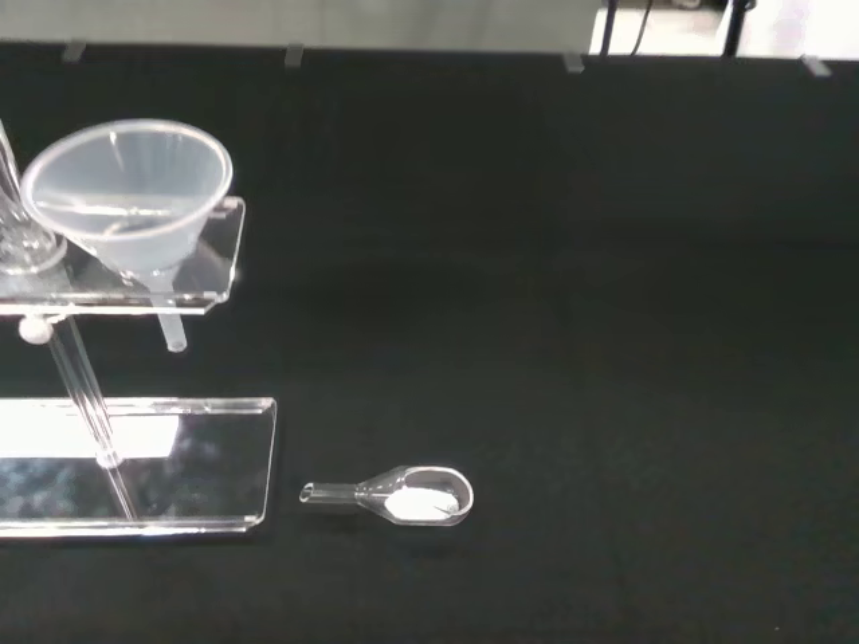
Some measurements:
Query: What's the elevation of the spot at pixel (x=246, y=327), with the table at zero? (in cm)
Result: 0.0 centimetres
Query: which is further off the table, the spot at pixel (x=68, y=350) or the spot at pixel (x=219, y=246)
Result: the spot at pixel (x=219, y=246)
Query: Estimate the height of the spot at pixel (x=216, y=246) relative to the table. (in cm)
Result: 18.4 centimetres
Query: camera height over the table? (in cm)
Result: 44.8 centimetres
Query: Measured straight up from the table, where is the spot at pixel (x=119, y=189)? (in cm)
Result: 19.8 centimetres
